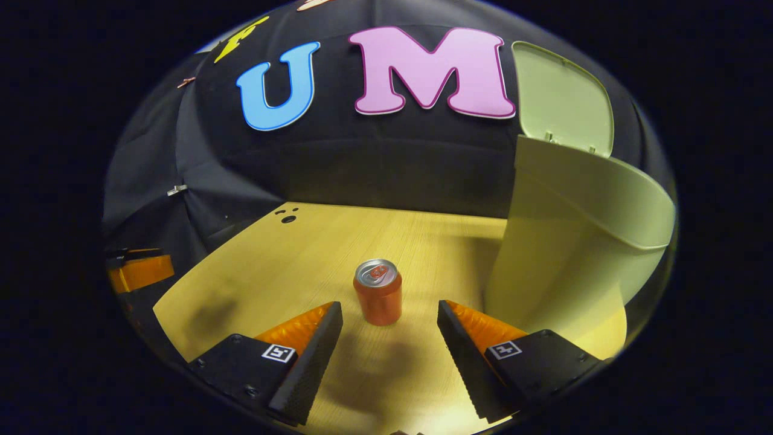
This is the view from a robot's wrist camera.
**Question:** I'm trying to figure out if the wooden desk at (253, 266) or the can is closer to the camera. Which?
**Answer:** can

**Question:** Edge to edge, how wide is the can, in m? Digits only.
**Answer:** 0.057

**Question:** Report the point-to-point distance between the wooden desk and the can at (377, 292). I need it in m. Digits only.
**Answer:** 0.384

